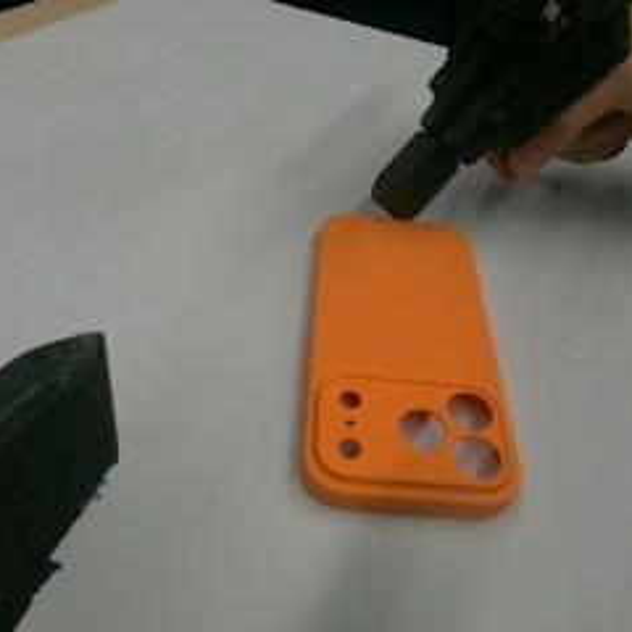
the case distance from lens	224 mm
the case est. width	75 mm
